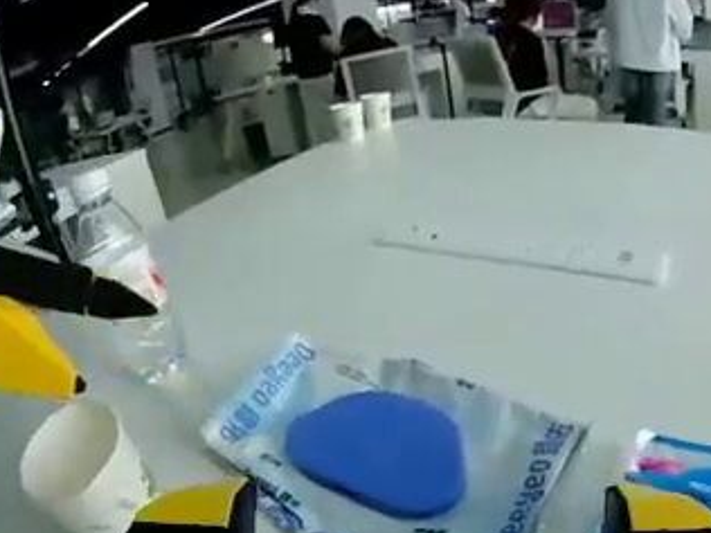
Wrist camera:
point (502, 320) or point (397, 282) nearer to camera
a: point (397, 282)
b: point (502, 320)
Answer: b
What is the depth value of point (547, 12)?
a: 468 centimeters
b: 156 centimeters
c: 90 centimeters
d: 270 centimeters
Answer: d
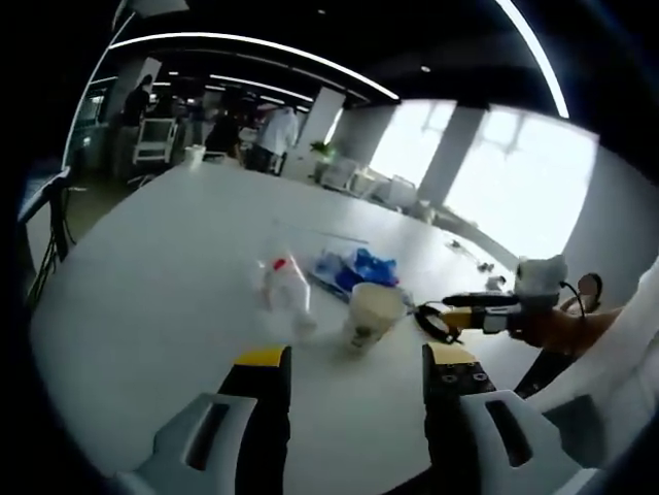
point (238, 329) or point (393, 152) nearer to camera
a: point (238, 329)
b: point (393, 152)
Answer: a
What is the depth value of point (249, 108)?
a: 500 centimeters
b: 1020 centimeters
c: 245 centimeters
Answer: c
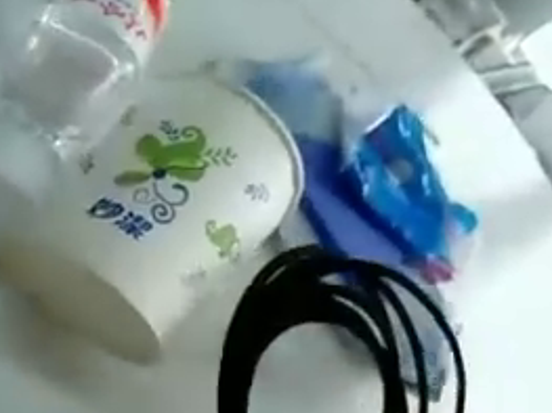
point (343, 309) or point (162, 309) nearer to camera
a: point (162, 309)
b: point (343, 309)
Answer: a
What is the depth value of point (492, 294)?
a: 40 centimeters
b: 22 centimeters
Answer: a
